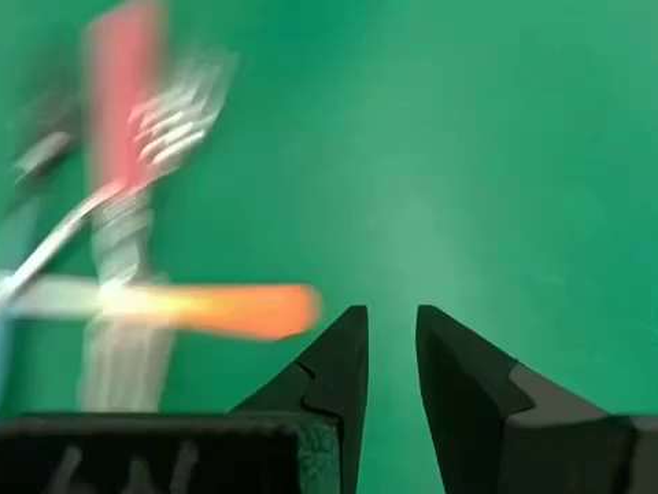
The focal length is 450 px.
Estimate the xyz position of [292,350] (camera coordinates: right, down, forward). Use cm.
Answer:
(-1.5, 4.3, 18.7)

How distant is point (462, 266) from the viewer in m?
0.197

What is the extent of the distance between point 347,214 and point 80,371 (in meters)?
0.129

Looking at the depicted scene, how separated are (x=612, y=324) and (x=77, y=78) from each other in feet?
0.895

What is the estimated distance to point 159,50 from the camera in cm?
22.0

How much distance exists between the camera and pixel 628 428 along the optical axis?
0.035m

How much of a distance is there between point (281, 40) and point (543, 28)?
139 millimetres

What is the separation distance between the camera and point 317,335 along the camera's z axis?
18.9 cm

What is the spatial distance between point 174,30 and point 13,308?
0.147m

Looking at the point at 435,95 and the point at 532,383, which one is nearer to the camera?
the point at 532,383

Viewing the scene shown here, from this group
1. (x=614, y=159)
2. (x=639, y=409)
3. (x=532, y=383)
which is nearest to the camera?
(x=532, y=383)

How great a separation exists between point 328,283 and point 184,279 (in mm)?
62

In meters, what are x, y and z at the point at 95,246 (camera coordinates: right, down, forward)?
(-0.100, 0.000, 0.195)

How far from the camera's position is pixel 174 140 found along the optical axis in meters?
0.207

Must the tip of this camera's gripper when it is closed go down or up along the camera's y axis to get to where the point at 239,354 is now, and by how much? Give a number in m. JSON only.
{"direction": "down", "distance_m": 0.026}

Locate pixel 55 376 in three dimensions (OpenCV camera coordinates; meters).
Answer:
(-0.110, 0.052, 0.182)

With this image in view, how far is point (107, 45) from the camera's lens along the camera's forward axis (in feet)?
0.712

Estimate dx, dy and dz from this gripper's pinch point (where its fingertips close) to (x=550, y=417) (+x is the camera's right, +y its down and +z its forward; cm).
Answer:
(1.3, 0.3, -5.3)

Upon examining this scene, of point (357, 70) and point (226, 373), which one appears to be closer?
point (226, 373)

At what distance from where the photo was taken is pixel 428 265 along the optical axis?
7.77 inches

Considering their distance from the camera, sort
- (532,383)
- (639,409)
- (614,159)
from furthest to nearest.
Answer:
(614,159) → (639,409) → (532,383)

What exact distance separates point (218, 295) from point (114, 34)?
13.6cm

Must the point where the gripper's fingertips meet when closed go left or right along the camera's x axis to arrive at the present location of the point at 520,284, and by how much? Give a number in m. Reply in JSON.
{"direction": "right", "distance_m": 0.071}

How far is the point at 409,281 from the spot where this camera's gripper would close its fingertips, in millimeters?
89

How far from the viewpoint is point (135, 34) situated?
213mm

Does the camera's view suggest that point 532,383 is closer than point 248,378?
Yes

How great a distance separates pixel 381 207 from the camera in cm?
20.4
